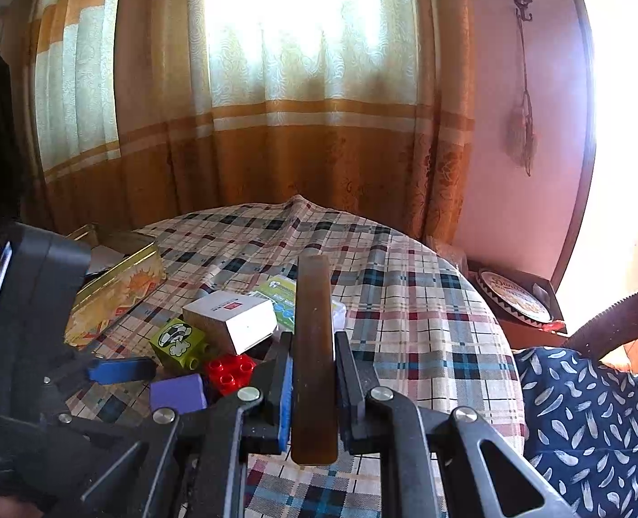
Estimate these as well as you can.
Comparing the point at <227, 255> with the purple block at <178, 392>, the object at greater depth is the point at <227, 255>.
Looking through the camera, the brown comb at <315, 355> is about 101 mm away.
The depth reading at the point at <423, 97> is 477 mm.
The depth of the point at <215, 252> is 348 mm.
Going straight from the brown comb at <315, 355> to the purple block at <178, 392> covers 111 mm.
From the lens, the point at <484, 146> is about 607 mm away.
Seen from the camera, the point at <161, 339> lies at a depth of 174 mm.
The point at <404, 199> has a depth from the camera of 615 mm.
